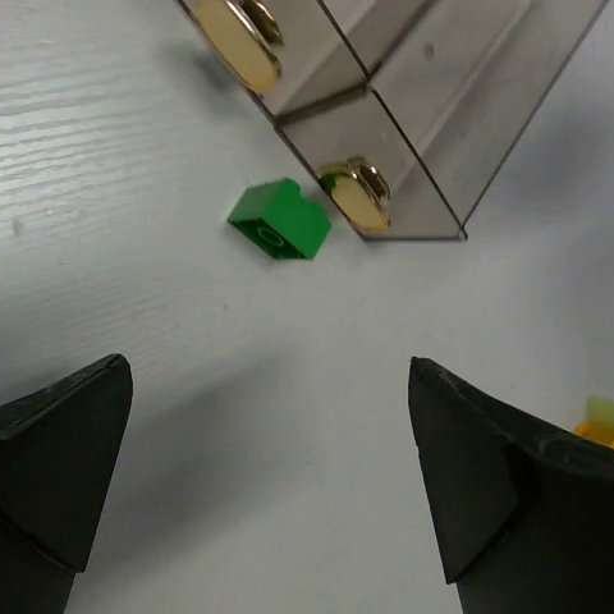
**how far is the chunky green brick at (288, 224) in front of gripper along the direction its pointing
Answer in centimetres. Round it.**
8

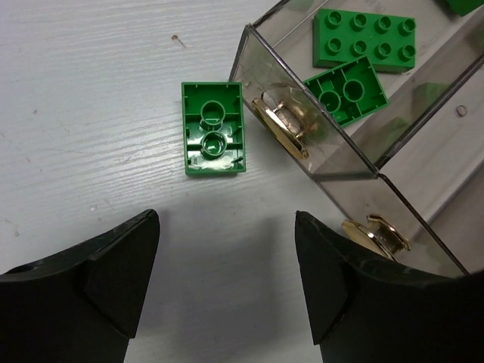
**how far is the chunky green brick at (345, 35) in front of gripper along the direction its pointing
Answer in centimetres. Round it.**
10

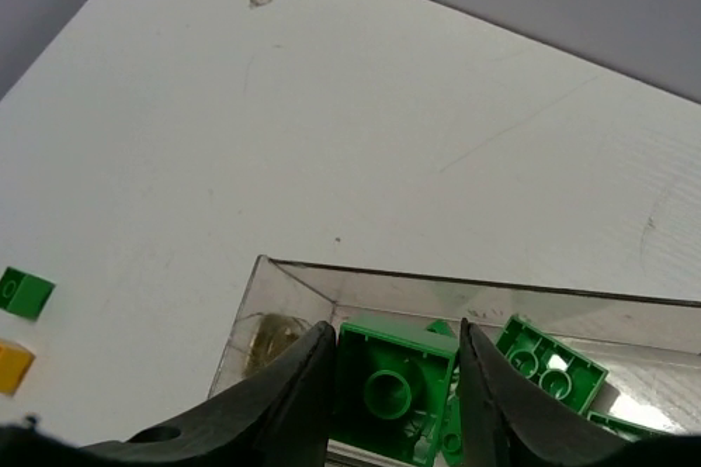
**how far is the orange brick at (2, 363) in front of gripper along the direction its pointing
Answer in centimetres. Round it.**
11

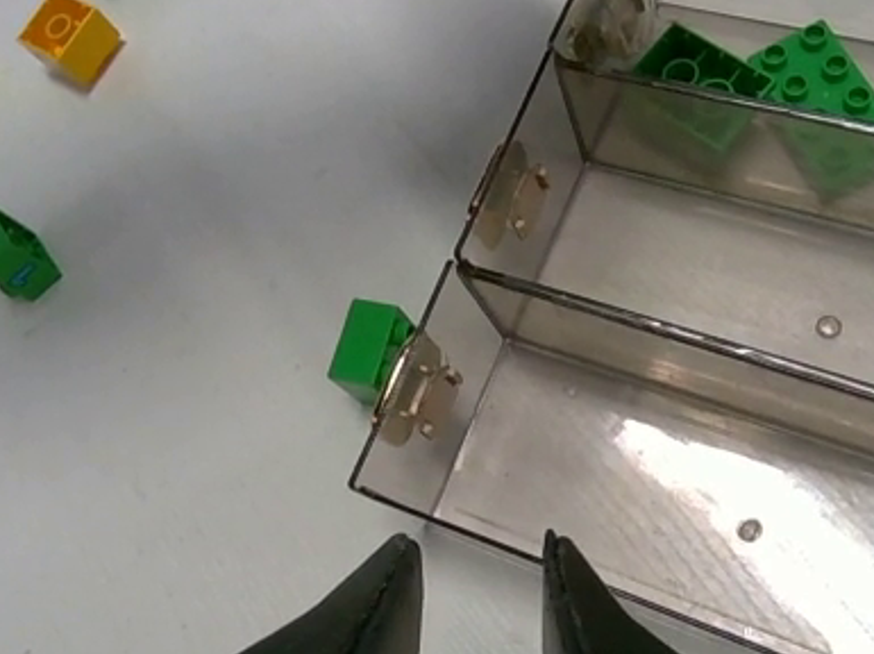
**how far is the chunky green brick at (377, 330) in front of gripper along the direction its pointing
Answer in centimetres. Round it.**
16

